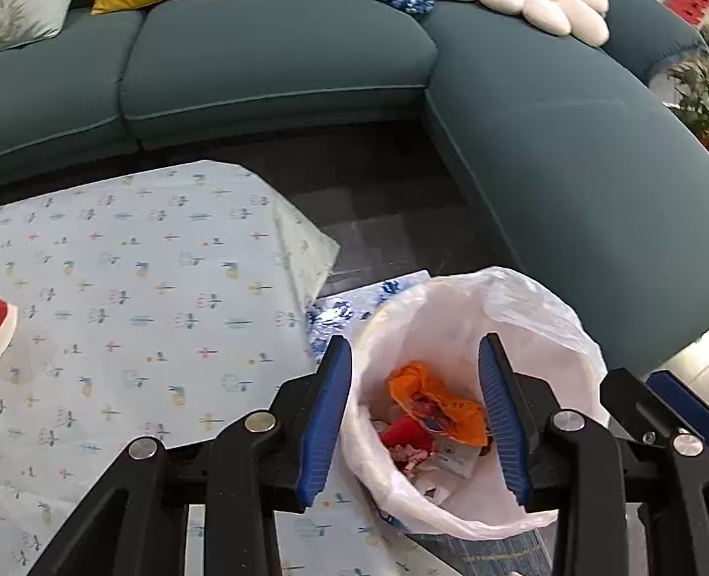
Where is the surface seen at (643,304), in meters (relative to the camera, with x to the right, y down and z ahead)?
(0.421, 0.037, 0.493)

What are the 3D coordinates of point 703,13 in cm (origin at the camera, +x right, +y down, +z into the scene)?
(152.5, -119.3, 99.0)

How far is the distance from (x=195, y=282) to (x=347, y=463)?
21.9 cm

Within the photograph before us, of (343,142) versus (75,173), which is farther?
(343,142)

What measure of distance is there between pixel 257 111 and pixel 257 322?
0.57 meters

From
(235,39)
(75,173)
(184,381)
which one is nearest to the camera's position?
(184,381)

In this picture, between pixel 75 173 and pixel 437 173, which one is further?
pixel 437 173

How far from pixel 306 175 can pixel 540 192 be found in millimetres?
651

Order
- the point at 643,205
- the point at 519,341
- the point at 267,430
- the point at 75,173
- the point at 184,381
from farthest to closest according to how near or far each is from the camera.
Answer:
1. the point at 75,173
2. the point at 643,205
3. the point at 519,341
4. the point at 184,381
5. the point at 267,430

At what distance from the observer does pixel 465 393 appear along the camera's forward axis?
0.49 meters

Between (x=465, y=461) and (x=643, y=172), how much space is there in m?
0.61

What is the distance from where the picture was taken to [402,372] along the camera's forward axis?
48.3 centimetres

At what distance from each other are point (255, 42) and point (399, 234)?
0.57m

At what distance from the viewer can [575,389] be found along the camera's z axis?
0.36 metres

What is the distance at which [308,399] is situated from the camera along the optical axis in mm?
96

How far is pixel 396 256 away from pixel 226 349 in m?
0.66

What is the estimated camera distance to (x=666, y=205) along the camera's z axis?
576 mm

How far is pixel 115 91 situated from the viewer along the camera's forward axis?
65.4 cm

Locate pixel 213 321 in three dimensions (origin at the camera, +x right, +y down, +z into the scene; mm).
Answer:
(-132, 33, 365)

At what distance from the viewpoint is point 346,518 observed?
0.953 feet

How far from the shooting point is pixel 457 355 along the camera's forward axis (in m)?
0.48

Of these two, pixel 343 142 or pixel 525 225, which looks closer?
pixel 525 225

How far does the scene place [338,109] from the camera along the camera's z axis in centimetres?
84.0
